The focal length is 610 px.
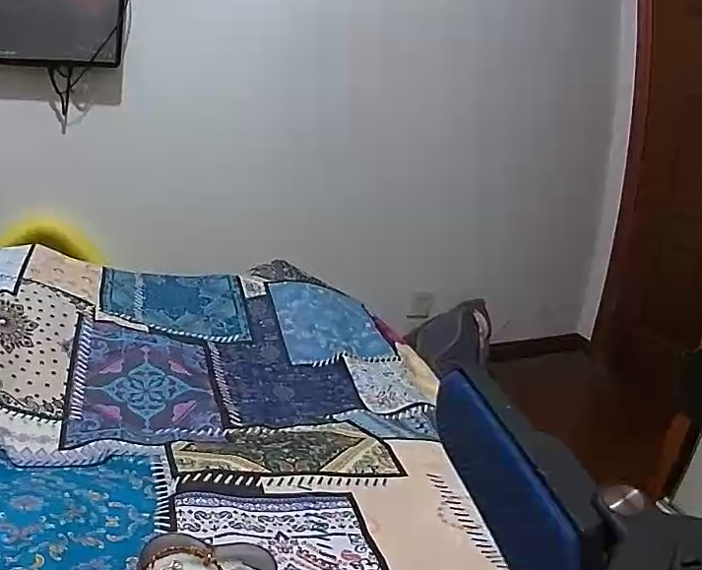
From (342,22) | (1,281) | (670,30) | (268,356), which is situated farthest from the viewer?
(670,30)

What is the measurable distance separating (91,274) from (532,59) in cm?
168.4

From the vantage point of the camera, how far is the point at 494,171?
206.4 cm

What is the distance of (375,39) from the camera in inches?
68.24

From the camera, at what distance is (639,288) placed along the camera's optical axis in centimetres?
215.2

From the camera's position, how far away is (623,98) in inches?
85.95

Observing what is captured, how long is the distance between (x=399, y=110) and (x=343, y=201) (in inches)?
13.17

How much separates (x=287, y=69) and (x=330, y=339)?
96.4 centimetres

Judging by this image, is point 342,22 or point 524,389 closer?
point 342,22

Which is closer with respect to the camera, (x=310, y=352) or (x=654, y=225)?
(x=310, y=352)

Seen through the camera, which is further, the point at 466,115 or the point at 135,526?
the point at 466,115

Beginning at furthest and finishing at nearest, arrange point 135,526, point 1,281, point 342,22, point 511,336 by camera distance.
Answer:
point 511,336
point 342,22
point 1,281
point 135,526

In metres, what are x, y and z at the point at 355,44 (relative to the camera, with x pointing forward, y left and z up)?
(1.714, -0.036, 0.707)

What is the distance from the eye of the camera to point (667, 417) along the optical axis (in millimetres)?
1864

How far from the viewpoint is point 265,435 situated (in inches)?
28.83

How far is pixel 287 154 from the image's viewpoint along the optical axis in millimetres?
1739

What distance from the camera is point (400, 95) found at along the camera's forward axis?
182.6 centimetres

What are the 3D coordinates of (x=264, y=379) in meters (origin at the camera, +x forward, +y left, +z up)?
(0.904, 0.127, -0.143)

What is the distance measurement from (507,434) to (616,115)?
2463 millimetres

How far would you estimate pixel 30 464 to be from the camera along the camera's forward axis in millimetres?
567

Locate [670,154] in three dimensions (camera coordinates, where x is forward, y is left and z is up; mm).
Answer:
(1989, -1212, 417)

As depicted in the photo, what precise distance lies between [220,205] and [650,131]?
1625mm

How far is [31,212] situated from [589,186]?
201.5 cm
